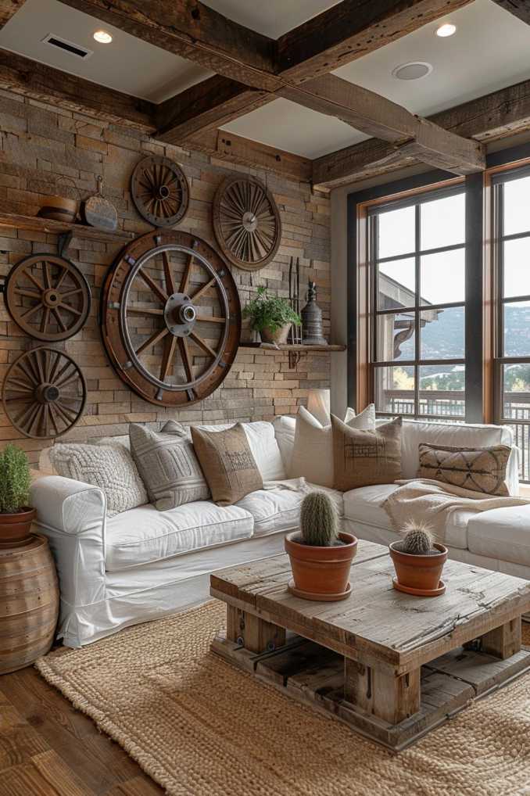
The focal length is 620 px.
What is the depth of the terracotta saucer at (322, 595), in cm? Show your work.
Opposite edges: (287, 589), (350, 593)
True span ≈ 21.9 cm
Apparent span = √((350 − 287)² + (593 − 589)²) = 63 px
Distance = focal length × true span / apparent span = 620 × 21.9 / 63 = 215.5 cm
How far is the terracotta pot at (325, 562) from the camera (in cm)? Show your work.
Opposite edges: (284, 546), (357, 546)
True span ≈ 24.9 cm
Apparent span = 357 − 284 = 73 px
Distance = focal length × true span / apparent span = 620 × 24.9 / 73 = 211.5 cm
